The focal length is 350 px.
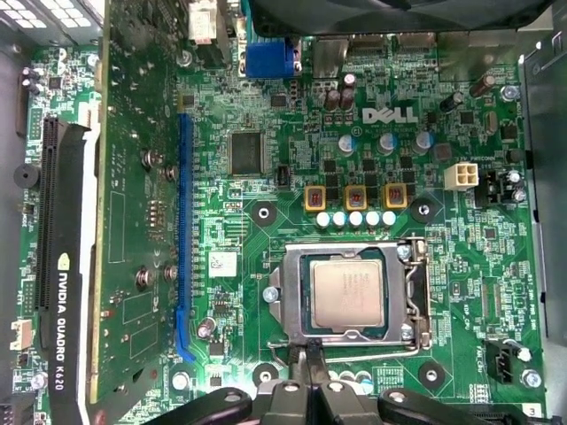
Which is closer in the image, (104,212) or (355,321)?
(104,212)

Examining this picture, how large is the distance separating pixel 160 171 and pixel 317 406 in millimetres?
100

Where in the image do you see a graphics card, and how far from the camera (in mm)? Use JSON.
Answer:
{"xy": [61, 266], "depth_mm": 96}

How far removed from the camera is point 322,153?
6.64 inches

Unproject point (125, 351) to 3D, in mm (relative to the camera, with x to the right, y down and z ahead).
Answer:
(-49, 41, 107)

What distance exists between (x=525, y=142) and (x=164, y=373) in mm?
208

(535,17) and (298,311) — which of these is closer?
(535,17)

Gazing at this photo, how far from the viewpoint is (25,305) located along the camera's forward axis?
165 mm

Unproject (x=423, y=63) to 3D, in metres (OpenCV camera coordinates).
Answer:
(0.069, -0.076, 0.171)

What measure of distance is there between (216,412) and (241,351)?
0.072 metres

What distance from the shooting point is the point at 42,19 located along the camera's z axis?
158 mm

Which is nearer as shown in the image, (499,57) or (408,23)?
(408,23)

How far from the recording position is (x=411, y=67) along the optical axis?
17.1 cm

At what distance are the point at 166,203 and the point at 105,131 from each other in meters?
0.047

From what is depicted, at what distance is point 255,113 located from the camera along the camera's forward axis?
0.562ft

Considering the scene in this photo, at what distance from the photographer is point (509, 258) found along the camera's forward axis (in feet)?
0.528

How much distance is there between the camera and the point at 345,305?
15.7cm

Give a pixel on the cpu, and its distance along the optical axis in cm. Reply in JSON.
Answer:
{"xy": [347, 297], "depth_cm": 15.7}

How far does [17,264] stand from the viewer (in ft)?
0.549
